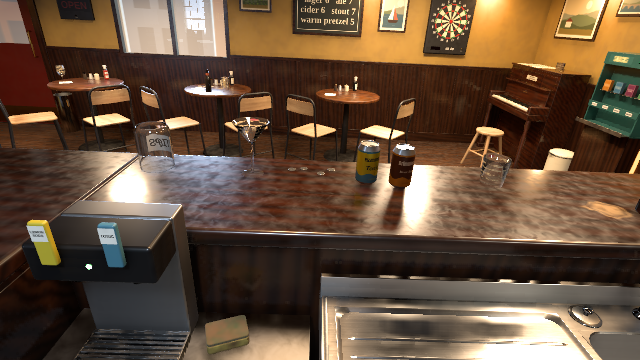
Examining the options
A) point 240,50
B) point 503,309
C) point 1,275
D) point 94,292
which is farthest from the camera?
point 240,50

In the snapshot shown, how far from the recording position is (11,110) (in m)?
4.70

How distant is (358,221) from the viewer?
0.85 meters

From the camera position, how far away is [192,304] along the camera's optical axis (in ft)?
2.67

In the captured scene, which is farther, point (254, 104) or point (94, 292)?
point (254, 104)

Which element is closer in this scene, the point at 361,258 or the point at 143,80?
the point at 361,258

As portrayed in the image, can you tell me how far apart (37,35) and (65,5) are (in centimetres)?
56.3

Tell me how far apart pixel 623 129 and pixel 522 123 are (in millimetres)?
1195

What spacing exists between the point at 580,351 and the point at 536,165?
3.73 meters

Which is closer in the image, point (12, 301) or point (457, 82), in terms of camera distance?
point (12, 301)

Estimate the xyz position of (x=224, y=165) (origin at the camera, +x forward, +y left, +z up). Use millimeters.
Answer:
(1120, 310, 47)

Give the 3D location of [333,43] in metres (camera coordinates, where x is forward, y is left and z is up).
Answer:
(4.360, -0.171, 1.727)

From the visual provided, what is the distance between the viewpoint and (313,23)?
423.9 cm

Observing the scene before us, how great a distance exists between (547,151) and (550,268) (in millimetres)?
3612

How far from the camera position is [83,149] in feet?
13.00

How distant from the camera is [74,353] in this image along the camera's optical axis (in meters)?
0.76

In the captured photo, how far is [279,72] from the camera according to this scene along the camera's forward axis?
4494 mm

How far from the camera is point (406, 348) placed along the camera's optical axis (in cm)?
73.0

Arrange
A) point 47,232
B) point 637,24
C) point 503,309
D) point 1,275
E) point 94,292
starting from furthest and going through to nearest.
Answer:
point 637,24 → point 503,309 → point 94,292 → point 1,275 → point 47,232

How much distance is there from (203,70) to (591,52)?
4405mm

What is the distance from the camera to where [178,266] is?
72.6 cm

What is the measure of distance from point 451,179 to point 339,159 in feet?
9.69

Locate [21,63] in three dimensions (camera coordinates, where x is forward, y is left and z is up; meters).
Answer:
(4.446, 3.851, 1.503)
